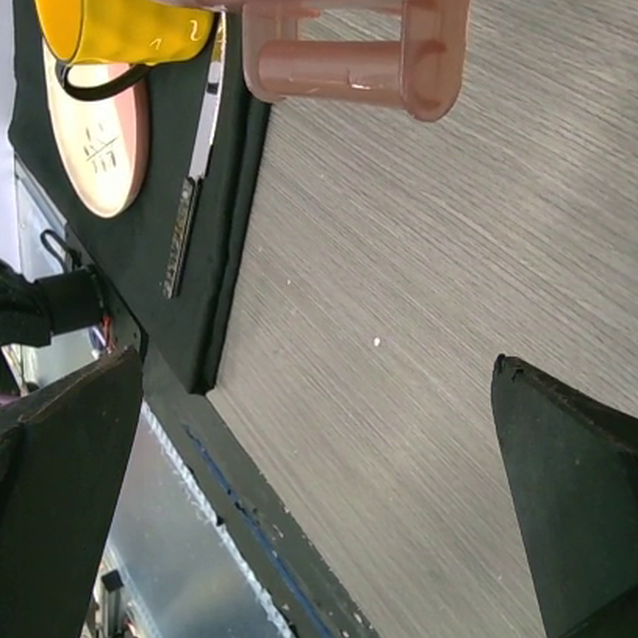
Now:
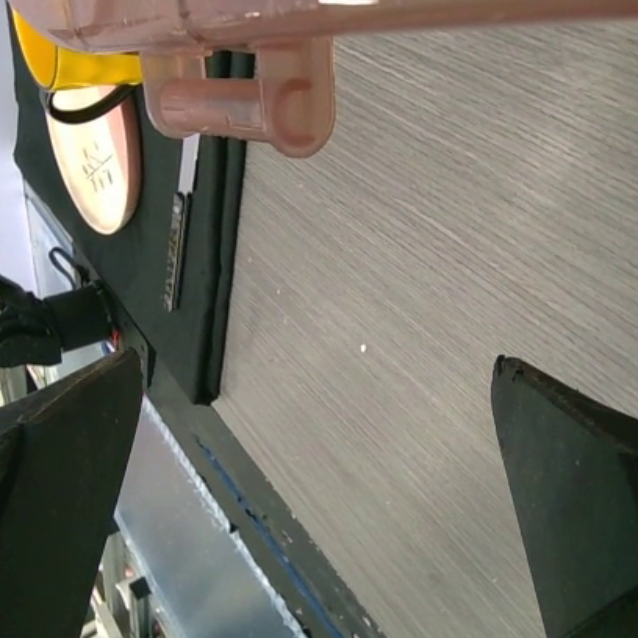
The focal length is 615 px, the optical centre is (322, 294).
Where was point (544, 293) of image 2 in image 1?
[575, 291]
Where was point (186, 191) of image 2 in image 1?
[198, 176]
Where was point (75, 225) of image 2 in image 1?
[70, 208]
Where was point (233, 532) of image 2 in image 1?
[220, 525]
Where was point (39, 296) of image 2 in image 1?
[29, 278]
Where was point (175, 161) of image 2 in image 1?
[188, 146]
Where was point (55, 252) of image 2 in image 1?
[46, 234]
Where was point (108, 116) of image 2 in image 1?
[119, 96]
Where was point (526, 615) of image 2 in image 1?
[530, 613]
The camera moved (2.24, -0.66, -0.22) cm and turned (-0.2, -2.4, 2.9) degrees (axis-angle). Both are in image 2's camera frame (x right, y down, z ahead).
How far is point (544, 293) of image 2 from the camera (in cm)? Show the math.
Match in image 1: (575, 291)
Lens distortion: small
Without the rotation = (575, 291) rotated by (0.2, 2.4, -2.9) degrees = (605, 275)
Parallax in x = 605 − 544 = 61 px
Pixels from centre = 605 − 322 = 283 px
Depth = (focal length × move right − pixels from centre × move ahead) ÷ parallax = (615 × 2.24 − 283 × (-0.22)) ÷ 61 = (1377.6 − (-62.26)) ÷ 61 = 1439.86 ÷ 61 = 23.6 cm
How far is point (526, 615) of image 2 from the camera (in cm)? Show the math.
Match in image 1: (530, 613)
Lens distortion: small
Without the rotation = (530, 613) rotated by (0.2, 2.4, -2.9) degrees = (575, 604)
Parallax in x = 575 − 526 = 49 px
Pixels from centre = 575 − 322 = 253 px
Depth = (focal length × move right − pixels from centre × move ahead) ÷ parallax = (615 × 2.24 − 253 × (-0.22)) ÷ 49 = (1377.6 − (-55.66)) ÷ 49 = 1433.26 ÷ 49 = 29.3 cm
